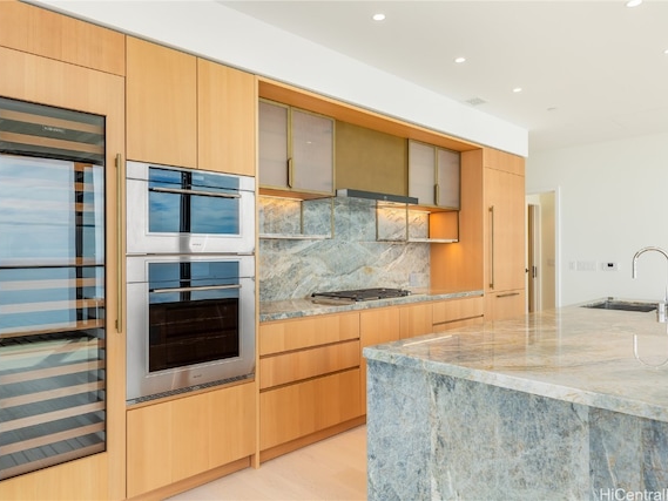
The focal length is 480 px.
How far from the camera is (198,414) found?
8.36 ft

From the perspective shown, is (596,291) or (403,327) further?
(596,291)

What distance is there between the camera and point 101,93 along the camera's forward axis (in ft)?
7.24

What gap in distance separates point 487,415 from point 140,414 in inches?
65.0

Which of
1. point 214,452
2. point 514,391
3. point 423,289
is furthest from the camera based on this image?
point 423,289

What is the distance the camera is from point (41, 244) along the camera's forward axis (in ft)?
6.64

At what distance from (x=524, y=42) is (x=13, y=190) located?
3114mm

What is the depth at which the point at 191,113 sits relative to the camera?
8.30ft

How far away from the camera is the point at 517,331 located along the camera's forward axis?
223 cm

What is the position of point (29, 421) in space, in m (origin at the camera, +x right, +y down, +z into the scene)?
(-1.31, 0.74, 2.02)

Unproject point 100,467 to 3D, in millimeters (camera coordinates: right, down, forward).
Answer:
(-1092, 1015, 2198)

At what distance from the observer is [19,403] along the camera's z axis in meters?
1.99

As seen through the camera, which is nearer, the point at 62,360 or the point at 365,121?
the point at 62,360

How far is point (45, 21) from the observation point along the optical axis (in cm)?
204

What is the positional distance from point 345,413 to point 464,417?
1.82 meters

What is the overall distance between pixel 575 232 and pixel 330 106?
177 inches

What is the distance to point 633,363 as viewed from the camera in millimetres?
1613

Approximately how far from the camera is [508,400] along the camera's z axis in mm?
1597

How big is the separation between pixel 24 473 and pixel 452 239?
4.02 meters

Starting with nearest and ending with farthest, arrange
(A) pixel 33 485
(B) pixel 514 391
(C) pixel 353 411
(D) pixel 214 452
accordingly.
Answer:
(B) pixel 514 391 < (A) pixel 33 485 < (D) pixel 214 452 < (C) pixel 353 411

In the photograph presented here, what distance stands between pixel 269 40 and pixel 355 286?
7.28ft

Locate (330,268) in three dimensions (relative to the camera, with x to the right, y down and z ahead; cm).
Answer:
(-3, 15, 409)
